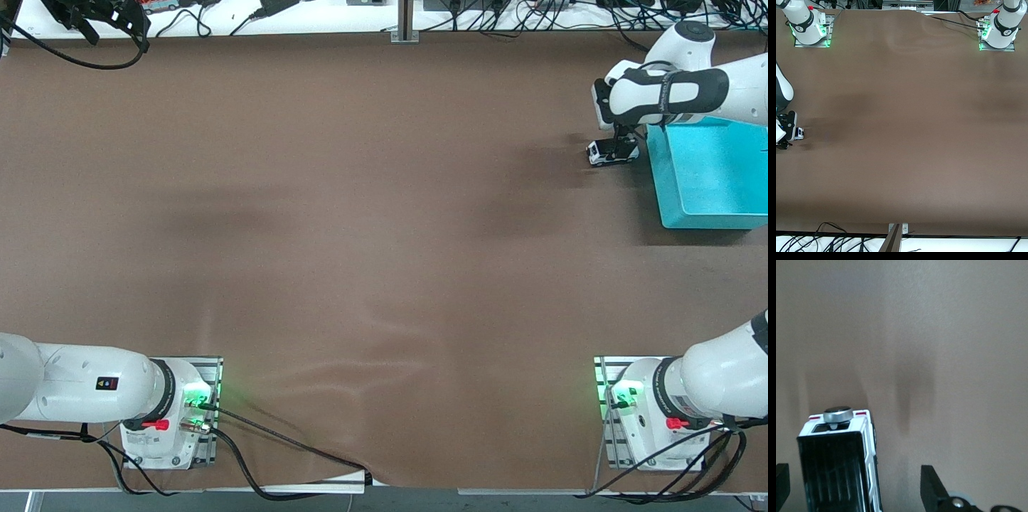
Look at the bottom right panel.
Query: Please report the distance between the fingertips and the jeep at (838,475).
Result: Approximately 3.0 cm
